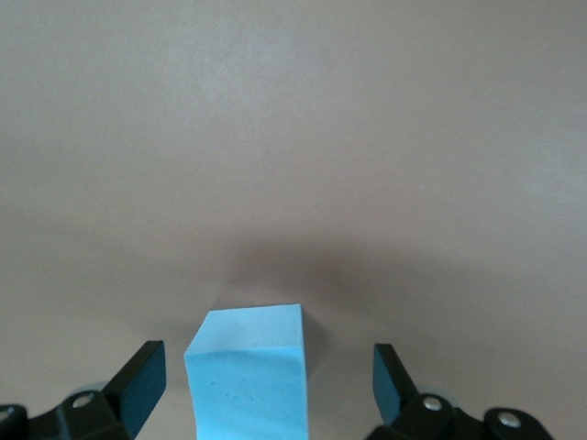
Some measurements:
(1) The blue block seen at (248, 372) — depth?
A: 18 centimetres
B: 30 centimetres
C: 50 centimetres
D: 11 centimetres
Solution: A
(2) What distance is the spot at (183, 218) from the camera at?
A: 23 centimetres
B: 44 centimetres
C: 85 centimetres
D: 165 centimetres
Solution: A
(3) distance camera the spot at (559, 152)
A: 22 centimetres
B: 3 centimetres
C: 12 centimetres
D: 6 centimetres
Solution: A
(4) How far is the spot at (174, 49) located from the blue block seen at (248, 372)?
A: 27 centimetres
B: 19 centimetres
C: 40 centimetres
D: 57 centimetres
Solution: B
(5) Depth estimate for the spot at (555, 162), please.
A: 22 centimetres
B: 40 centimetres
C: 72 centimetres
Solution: A
